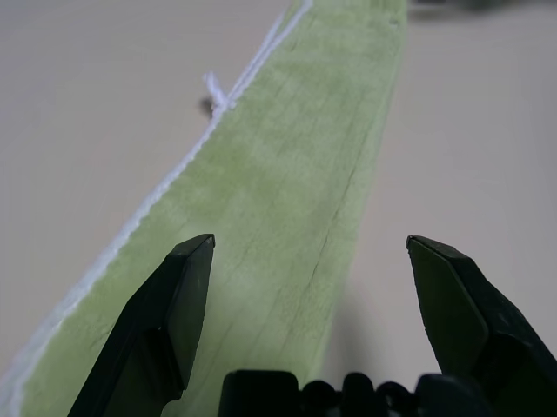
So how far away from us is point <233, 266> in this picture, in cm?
It's 19.4 cm away.
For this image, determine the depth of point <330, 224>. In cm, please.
It's about 21.1 cm away.
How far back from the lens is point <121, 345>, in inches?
It's about 2.7 in away.
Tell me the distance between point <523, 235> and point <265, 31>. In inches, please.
Somewhere around 12.0 in.
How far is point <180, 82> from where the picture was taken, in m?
Approximately 0.310 m.
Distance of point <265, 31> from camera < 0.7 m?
yep
